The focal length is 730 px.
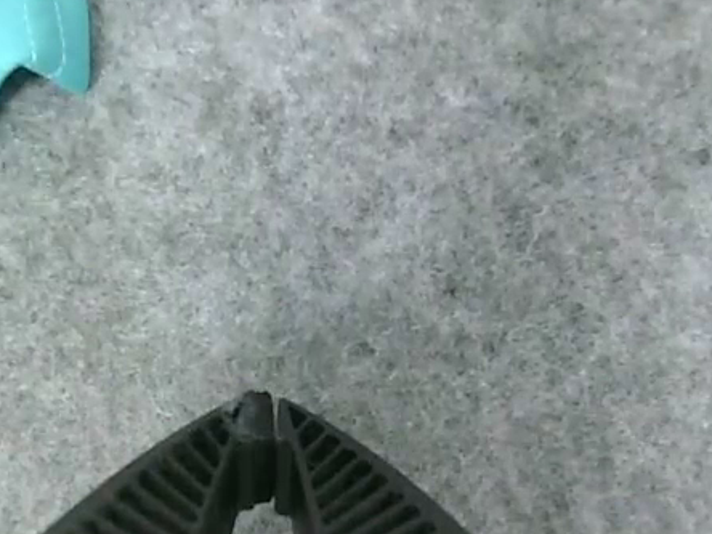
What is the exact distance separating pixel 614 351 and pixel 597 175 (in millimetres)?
39

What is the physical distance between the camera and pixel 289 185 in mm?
162

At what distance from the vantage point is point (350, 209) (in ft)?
0.533

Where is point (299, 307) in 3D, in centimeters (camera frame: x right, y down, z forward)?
(-1.2, 0.9, 15.9)

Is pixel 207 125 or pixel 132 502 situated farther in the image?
pixel 207 125

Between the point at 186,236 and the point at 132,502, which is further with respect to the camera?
the point at 186,236

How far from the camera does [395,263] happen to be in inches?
6.43

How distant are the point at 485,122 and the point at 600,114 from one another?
2.6cm

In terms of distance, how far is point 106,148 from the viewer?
0.160 m

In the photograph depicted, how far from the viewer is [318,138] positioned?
163 millimetres

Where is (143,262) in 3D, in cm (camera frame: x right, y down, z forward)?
(-4.7, -0.1, 15.9)

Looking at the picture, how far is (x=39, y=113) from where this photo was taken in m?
0.160

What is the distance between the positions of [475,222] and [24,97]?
105 millimetres

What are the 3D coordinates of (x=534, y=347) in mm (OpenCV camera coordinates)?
(39, 18, 164)

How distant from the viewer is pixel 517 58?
170 millimetres

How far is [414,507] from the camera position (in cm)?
9.9

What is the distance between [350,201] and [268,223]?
0.019 m

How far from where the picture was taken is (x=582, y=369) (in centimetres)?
16.3

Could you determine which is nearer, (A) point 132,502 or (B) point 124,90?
(A) point 132,502

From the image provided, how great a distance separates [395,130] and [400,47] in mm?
20
